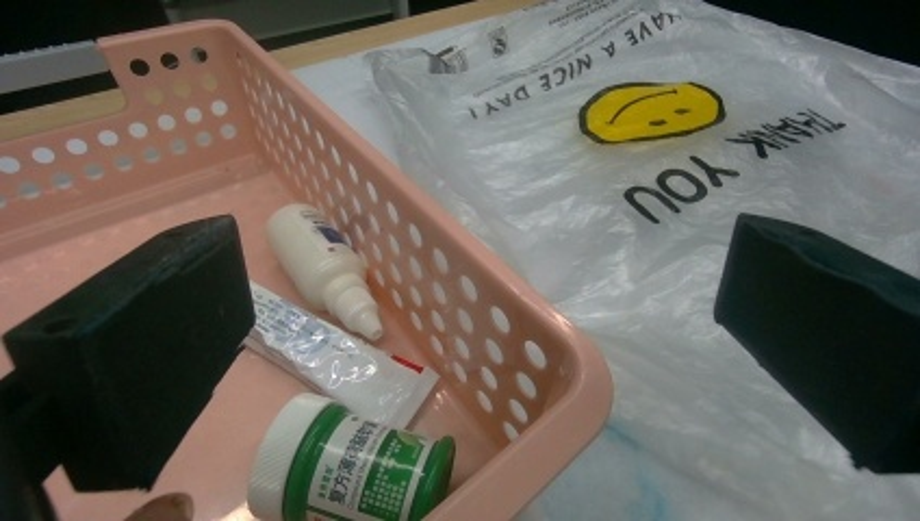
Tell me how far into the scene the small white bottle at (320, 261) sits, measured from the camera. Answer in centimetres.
Approx. 20.7 cm.
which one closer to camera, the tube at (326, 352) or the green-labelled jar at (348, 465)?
The green-labelled jar.
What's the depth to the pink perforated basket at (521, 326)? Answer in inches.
Approx. 5.2 in.
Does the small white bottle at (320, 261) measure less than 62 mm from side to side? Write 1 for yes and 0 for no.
1
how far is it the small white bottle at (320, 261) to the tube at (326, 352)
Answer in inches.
Approx. 1.6 in.
